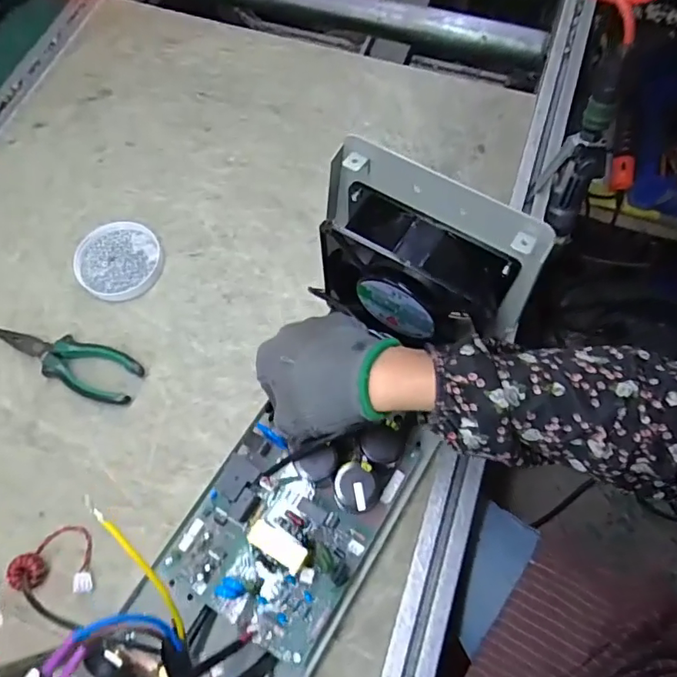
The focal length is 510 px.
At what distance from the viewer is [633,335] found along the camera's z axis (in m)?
1.293

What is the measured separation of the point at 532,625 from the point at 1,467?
53.0cm

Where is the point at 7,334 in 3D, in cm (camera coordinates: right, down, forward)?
(-32.9, -0.4, 50.3)

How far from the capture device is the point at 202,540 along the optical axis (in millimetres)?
406

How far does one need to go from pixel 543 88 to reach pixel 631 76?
540mm

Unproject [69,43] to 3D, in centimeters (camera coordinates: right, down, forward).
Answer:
(-34.6, -38.0, 65.2)

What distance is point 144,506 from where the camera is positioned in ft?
1.489

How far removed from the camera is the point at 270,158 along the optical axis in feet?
1.929

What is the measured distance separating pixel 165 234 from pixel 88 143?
16.4cm

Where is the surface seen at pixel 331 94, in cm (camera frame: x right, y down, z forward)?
(-0.9, -29.4, 61.0)

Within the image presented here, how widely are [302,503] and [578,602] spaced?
0.317 meters

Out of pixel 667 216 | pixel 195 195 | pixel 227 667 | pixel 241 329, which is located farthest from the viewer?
pixel 667 216

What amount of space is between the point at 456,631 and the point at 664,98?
3.285 ft

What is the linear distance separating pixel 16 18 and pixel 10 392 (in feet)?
1.692

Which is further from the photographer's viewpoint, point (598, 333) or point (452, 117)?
point (598, 333)

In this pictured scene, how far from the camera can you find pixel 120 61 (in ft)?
2.102

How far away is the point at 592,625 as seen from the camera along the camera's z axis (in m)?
0.494

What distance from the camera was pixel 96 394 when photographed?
1.595 ft

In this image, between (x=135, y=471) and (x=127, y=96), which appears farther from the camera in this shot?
(x=127, y=96)

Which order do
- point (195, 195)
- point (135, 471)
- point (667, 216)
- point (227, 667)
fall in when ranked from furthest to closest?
1. point (667, 216)
2. point (195, 195)
3. point (135, 471)
4. point (227, 667)

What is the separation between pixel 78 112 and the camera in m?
0.614

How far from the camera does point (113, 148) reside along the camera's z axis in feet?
1.953

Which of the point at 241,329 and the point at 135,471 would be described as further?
the point at 241,329
